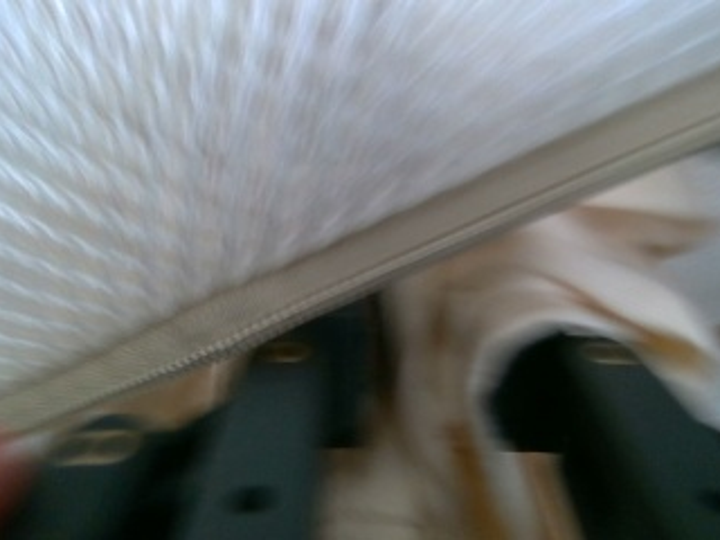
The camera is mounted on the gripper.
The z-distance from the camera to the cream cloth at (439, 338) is 8.9 centimetres.
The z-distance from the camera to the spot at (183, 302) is 8.8 centimetres.
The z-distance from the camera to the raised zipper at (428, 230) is 7.8 centimetres.
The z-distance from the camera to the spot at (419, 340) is 9.0 centimetres.
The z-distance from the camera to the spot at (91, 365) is 9.3 centimetres.
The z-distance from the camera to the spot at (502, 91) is 7.0 centimetres.
